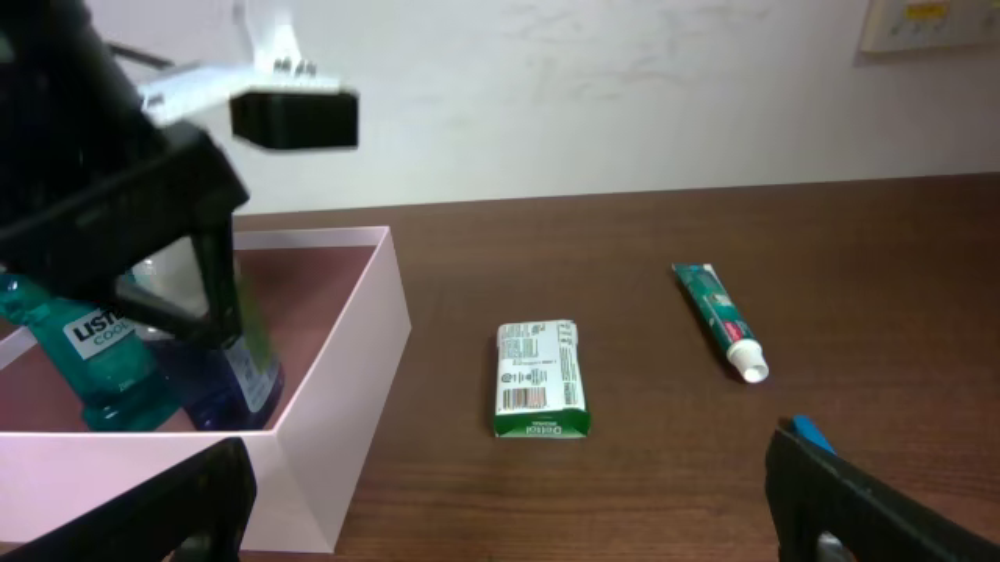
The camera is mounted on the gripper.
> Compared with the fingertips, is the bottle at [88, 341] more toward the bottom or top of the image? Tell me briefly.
The bottle at [88, 341] is closer to the top edge than the fingertips.
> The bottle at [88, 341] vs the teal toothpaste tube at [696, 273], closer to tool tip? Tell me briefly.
It's the bottle that's closer.
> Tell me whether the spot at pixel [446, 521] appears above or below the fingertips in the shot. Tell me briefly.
In the shot, the spot at pixel [446, 521] is below the fingertips.
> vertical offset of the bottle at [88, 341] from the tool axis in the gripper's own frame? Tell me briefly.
The gripper should go 87 mm down.
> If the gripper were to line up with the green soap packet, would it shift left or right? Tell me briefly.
Right for the green soap packet.
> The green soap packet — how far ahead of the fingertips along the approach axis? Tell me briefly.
Approx. 182 mm.
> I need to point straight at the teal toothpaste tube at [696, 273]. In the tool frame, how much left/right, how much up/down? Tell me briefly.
Shift 164 mm right and 99 mm down.
